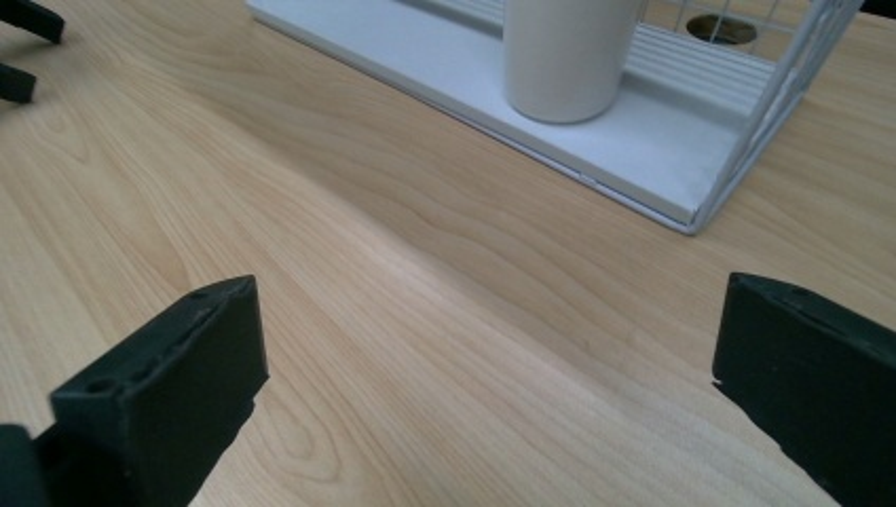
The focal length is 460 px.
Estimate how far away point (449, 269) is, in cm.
21.9
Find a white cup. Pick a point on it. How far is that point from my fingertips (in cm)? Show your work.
Where the fingertips would meet: at (483, 288), depth ≈ 11.2 cm
White cup: at (567, 36), depth ≈ 21.4 cm
Forward = object depth − fingertip depth = 21.4 − 11.2 = 10.2 cm
Right of the fingertips ≈ 4.8 cm
Down from the fingertips ≈ -11.0 cm
Straight-line distance = √(forward² + right² + down²) = √(10.2² + 4.8² + (-11.0)²) = 15.8 cm
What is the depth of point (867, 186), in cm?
24.0
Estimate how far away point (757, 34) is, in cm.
34.2
